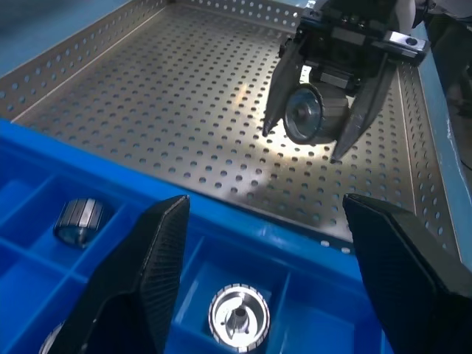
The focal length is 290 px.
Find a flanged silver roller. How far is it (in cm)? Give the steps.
Pixel: (238, 313)
Endpoints: (210, 302), (268, 331)
Span in pixels = sqrt((268 - 210)^2 + (331 - 302)^2) = 65 px
Actual span ≈ 3.6 cm
Distance from the camera = focal length * actual span / span in pixels = 290 * 3.6 / 65 = 16.1 cm
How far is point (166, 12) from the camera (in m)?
0.48
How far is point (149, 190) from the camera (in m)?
0.18
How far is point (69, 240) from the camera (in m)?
0.19
